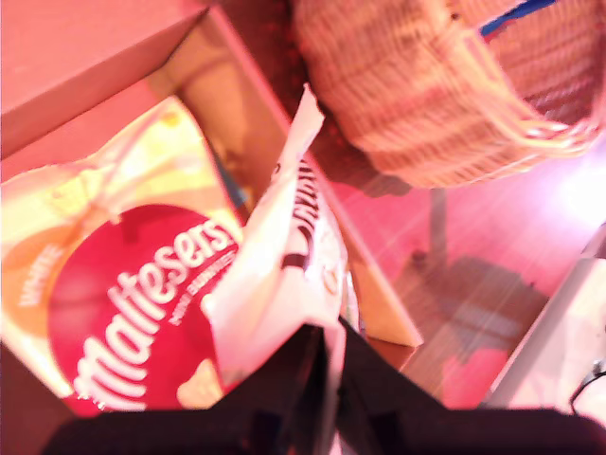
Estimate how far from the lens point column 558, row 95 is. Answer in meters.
Roughly 0.278 m.
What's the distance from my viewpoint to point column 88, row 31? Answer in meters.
Roughly 0.151 m.
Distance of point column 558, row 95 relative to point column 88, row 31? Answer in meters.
Roughly 0.271 m.
